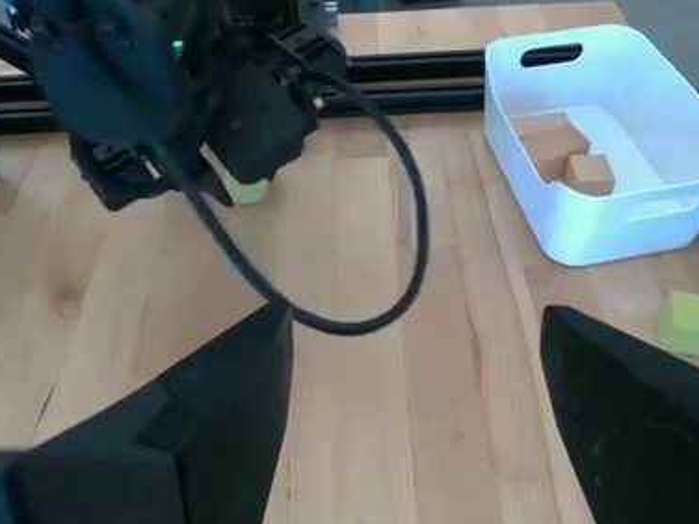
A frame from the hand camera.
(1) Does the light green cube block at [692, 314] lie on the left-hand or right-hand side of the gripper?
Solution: right
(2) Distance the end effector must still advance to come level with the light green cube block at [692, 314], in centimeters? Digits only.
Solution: 25.1
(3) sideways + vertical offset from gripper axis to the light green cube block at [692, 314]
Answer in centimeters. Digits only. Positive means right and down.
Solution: (20.6, 12.7)
